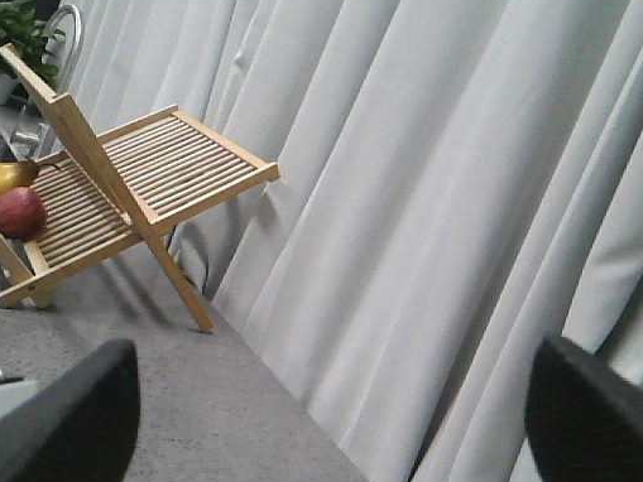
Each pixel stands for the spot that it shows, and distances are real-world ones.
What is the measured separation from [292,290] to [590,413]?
0.808 meters

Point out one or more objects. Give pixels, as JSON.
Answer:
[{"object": "wooden slatted rack", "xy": [99, 193]}]

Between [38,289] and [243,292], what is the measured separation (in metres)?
0.306

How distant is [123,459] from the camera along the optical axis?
0.353 ft

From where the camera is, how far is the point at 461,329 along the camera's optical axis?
690 millimetres

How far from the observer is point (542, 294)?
1.936 ft

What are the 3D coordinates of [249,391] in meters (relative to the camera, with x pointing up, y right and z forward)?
(-0.196, -0.093, 0.820)

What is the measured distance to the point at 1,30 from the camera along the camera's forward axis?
6.151 ft

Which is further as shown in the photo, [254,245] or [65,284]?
[254,245]

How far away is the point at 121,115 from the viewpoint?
1.465 m

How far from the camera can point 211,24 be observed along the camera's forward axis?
1.208m

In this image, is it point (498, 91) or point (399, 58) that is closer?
point (498, 91)

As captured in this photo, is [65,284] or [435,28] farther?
[65,284]

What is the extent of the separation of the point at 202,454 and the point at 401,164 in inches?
16.61

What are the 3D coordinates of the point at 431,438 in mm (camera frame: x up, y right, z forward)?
(-224, 125, 711)

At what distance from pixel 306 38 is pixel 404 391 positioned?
588 millimetres

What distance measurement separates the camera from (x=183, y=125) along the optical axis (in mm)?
1139

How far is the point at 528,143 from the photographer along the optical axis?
0.659m
